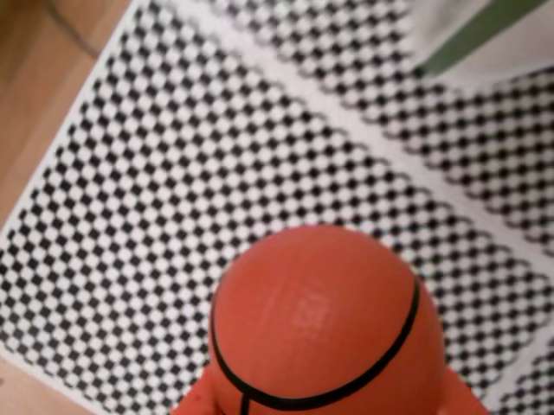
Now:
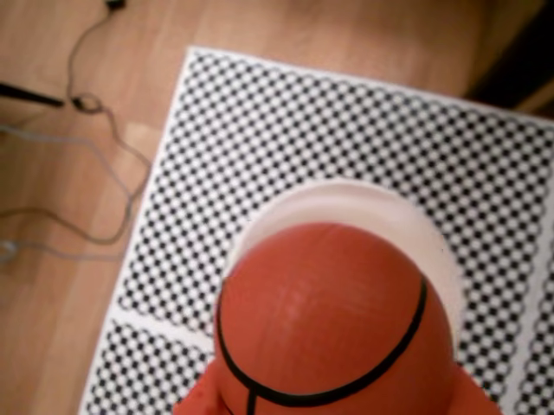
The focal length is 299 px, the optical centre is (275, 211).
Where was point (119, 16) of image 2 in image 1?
out of view
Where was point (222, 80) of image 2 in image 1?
out of view
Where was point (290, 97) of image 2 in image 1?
out of view
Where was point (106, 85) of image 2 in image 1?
out of view
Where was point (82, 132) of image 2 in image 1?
out of view
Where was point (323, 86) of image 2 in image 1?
out of view
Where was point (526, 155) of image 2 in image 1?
out of view
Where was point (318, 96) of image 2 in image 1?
out of view
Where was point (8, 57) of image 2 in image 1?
out of view
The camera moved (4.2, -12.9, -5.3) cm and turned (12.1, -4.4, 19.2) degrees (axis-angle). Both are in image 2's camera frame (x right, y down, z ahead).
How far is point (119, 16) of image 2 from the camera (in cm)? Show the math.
In image 1: out of view, so can't triangulate
Estimated depth ≈ 89.3 cm
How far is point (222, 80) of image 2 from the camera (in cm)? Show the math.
In image 1: out of view, so can't triangulate
Estimated depth ≈ 23.6 cm
